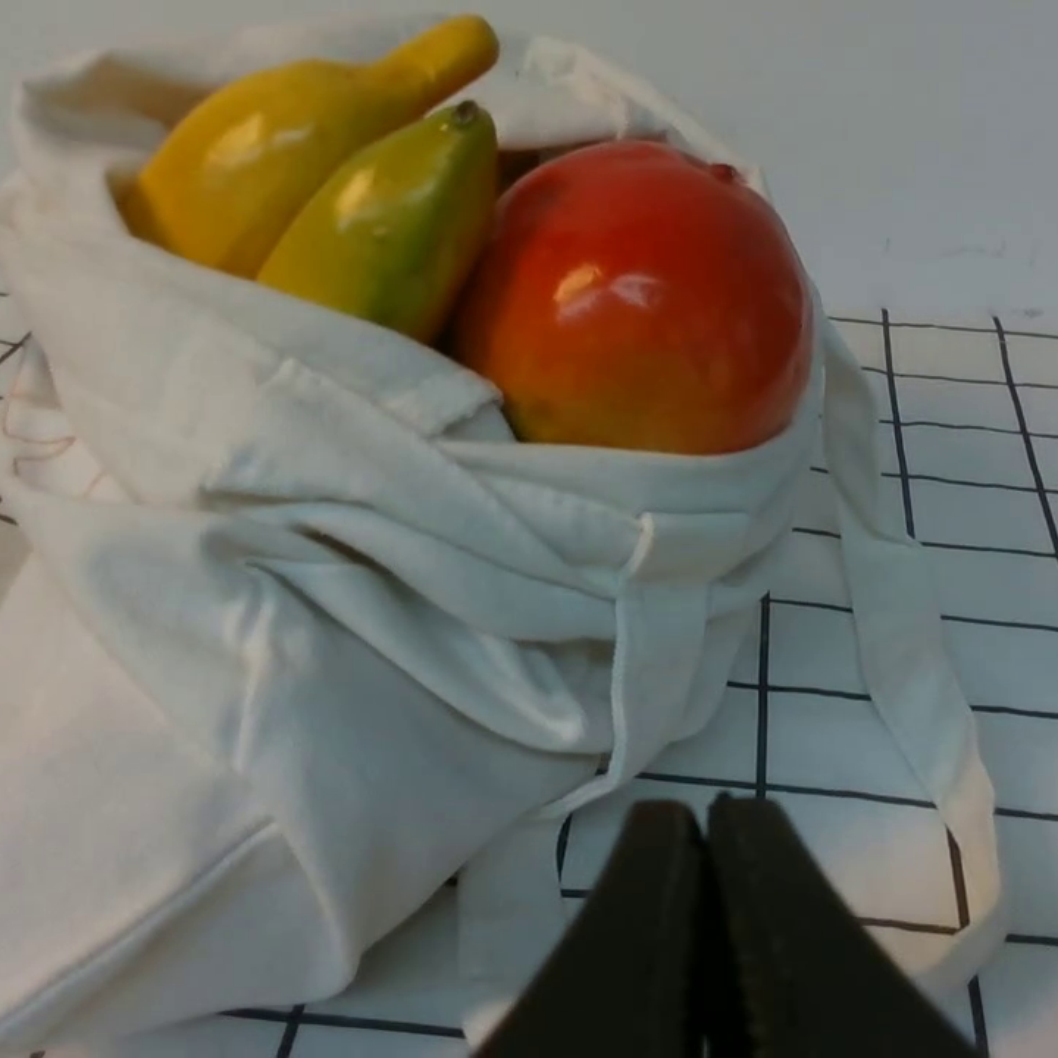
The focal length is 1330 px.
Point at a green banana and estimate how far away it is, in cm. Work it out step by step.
Location: (393, 221)
Edge pixels: (334, 175), (481, 252)
Apparent size = sqrt((481 - 334)^2 + (252 - 175)^2) = 166 px
Actual size ≈ 2.7 cm
Distance from the camera = focal length * actual size / apparent size = 1330 * 2.7 / 166 = 21.6 cm
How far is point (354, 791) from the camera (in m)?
0.226
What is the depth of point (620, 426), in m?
0.231
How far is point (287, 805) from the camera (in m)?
0.215
